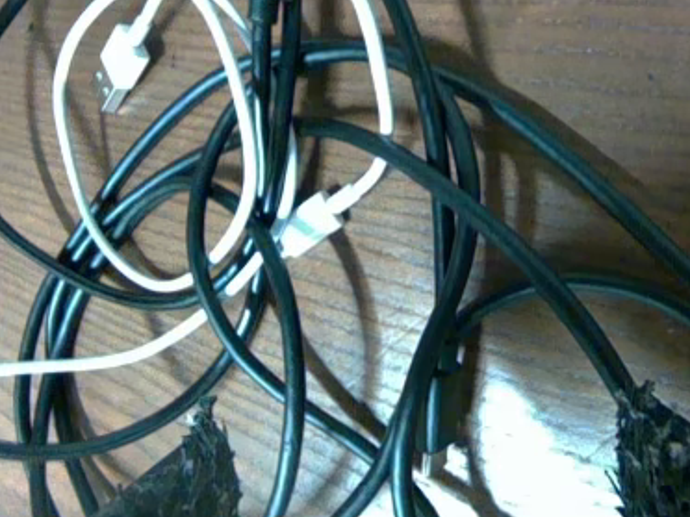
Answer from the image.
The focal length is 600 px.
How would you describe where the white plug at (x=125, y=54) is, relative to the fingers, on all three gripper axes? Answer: left by 8.7 cm; up by 5.1 cm; forward by 11.9 cm
